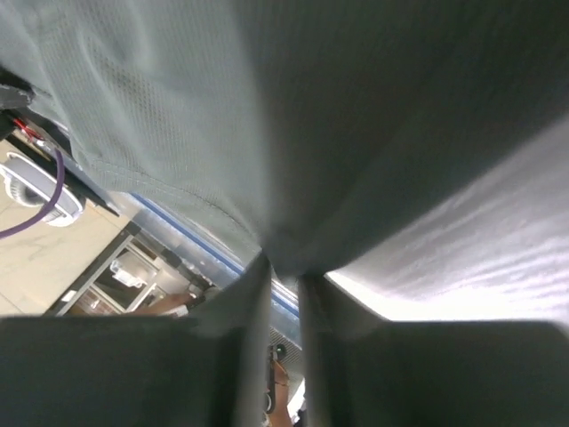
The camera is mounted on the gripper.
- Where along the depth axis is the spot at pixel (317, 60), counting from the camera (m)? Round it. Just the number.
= 0.07
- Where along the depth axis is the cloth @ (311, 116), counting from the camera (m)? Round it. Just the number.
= 0.08
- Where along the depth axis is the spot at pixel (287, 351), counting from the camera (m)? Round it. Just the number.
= 0.96
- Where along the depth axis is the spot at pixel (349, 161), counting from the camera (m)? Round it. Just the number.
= 0.09
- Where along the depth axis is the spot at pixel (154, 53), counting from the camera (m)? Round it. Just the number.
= 0.09
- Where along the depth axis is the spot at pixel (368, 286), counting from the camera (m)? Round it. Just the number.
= 0.14
